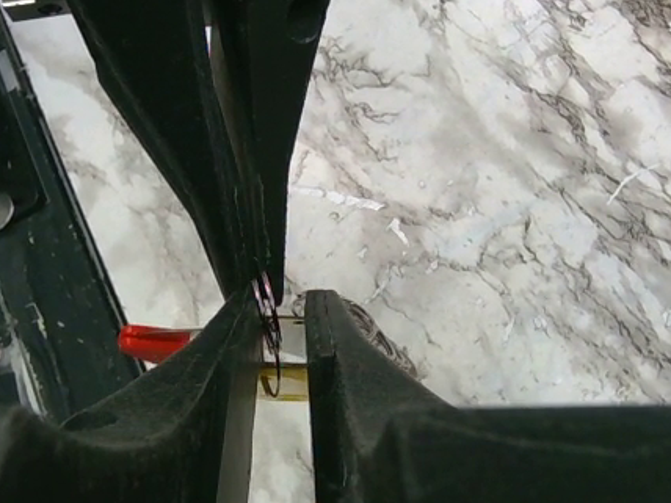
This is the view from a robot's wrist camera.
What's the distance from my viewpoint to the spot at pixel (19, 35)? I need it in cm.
approx. 47.4cm

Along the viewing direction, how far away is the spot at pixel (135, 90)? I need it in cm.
approx. 10.7cm

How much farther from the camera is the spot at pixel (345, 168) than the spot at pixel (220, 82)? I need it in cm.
approx. 27.8cm

